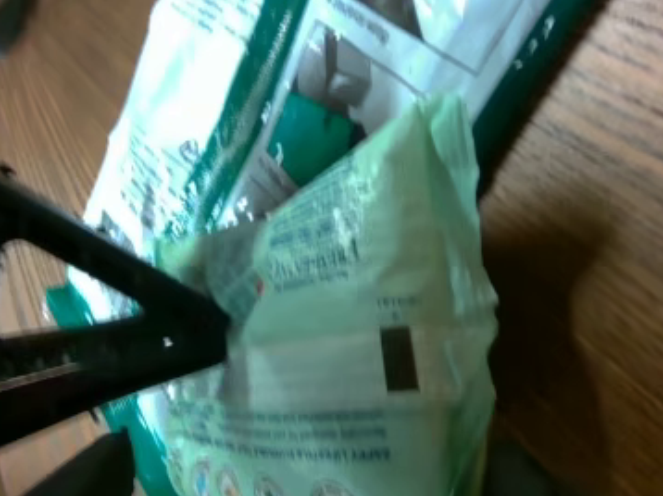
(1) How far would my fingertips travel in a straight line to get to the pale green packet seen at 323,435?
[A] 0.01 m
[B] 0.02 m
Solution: B
